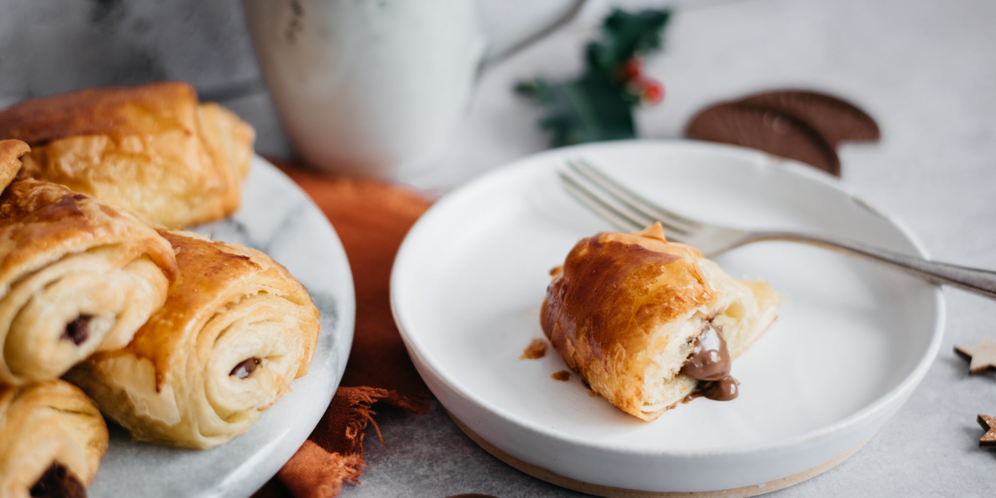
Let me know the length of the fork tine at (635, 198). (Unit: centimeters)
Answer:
5.1 cm, roughly.
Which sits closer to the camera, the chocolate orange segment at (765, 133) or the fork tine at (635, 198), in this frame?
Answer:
the fork tine
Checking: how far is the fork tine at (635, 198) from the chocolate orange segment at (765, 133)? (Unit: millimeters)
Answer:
approx 93 mm
